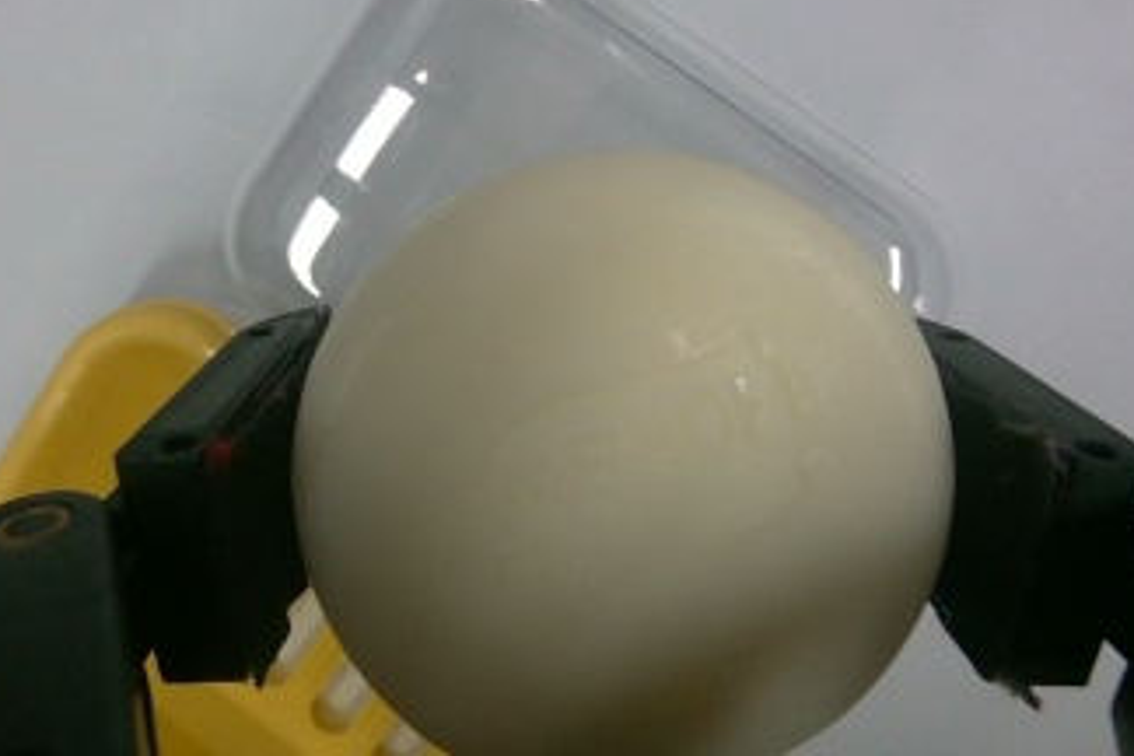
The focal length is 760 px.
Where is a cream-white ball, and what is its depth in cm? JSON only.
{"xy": [624, 453], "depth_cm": 6.6}
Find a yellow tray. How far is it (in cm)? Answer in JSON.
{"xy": [316, 715], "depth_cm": 17.5}
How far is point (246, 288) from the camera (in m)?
0.179
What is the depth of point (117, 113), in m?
0.181
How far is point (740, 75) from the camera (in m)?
0.163
